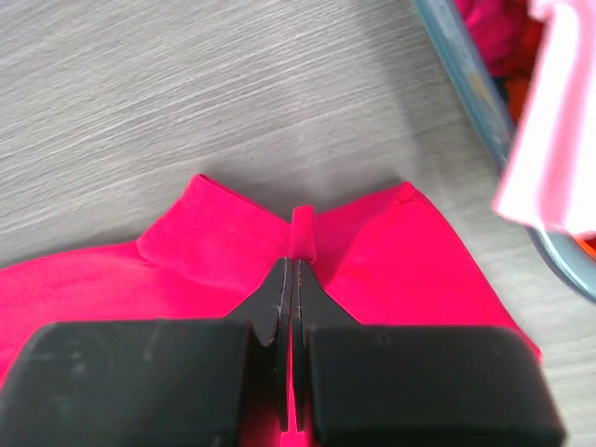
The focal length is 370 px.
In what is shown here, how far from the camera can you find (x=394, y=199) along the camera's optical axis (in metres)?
0.25

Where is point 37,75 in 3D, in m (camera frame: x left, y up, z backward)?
(0.216, 0.121, -0.297)

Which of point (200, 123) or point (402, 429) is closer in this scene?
point (402, 429)

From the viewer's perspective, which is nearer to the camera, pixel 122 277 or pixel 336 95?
pixel 336 95

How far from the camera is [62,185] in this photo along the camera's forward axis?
0.30m

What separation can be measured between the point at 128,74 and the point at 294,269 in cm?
24.4

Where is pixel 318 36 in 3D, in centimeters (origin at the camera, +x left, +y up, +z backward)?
(-1.3, 13.1, -25.4)

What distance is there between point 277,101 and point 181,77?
7.8 cm

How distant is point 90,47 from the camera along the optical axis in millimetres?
286

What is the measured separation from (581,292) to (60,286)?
14.05 inches

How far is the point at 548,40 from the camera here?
0.15 metres

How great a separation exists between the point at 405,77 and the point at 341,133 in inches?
2.23

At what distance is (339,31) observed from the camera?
0.825 feet

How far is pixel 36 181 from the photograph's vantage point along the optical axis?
0.31 m

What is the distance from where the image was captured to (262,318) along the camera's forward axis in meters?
0.08

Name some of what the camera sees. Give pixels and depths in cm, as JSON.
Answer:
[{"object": "pink t-shirt", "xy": [559, 122], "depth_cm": 14.5}, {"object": "grey-blue basket", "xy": [461, 70], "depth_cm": 16.9}]

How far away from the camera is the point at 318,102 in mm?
259

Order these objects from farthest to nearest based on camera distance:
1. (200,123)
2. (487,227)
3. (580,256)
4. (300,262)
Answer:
1. (200,123)
2. (487,227)
3. (580,256)
4. (300,262)
